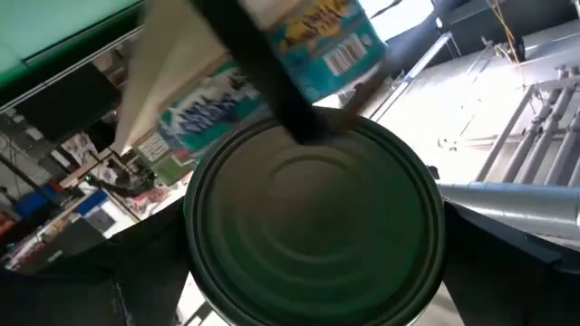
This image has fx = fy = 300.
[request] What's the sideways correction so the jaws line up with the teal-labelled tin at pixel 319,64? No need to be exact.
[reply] 10 millimeters right
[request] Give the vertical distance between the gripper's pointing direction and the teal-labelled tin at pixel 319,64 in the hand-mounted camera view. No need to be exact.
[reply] 48 millimeters up
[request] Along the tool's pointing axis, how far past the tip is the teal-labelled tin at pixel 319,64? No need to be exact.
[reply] 124 millimeters
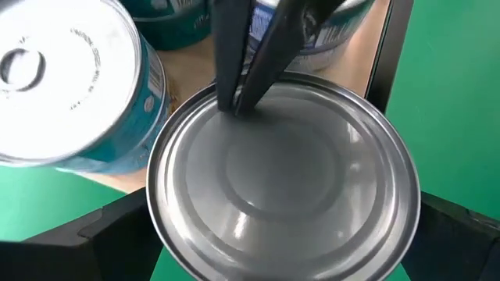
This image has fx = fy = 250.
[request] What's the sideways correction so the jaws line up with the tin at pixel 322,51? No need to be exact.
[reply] 29 millimeters right
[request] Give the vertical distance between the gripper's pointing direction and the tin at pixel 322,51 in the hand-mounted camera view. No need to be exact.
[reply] 55 millimeters up
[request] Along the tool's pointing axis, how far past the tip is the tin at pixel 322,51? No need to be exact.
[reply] 54 millimeters
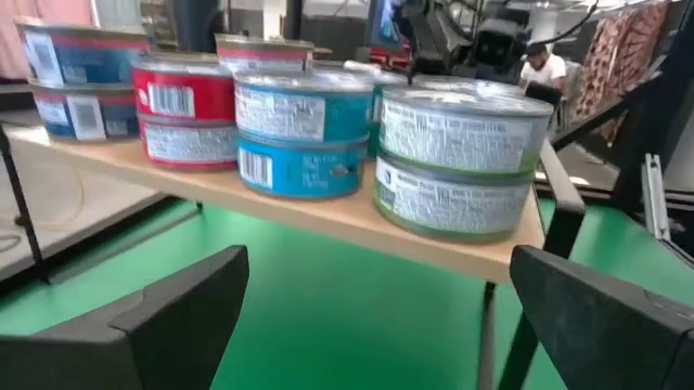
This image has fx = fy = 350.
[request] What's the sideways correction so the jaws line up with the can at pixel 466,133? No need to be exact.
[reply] 41 millimeters right
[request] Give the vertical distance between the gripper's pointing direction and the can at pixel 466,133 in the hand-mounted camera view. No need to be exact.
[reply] 30 millimeters up
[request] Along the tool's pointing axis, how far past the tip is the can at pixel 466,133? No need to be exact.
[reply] 58 millimeters
